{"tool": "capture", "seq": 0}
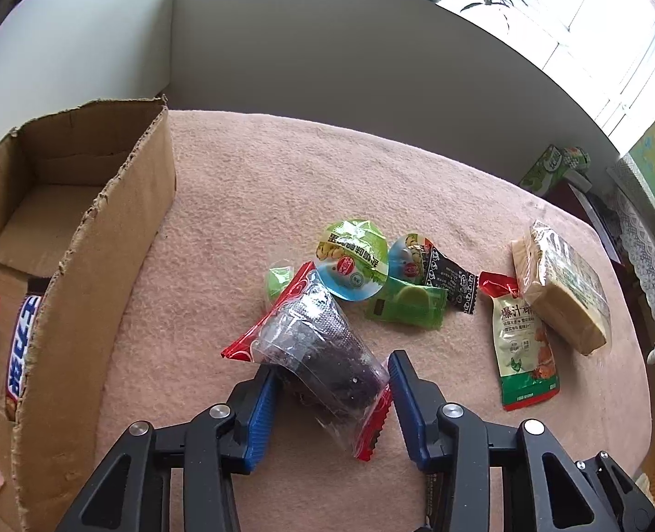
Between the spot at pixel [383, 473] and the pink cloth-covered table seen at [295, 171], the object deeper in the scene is the pink cloth-covered table seen at [295, 171].
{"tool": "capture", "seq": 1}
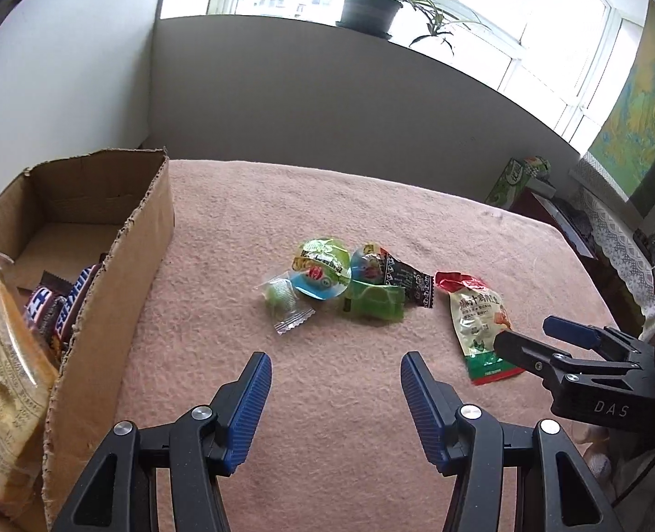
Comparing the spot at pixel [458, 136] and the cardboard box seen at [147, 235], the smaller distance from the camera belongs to the cardboard box seen at [147, 235].
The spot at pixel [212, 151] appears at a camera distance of 65.8 cm.
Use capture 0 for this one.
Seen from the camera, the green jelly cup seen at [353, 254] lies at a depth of 14.2 cm.
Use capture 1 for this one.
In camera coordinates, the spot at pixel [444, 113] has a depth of 66.1 cm.
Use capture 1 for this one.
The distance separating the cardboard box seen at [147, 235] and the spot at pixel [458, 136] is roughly 84.8 cm.
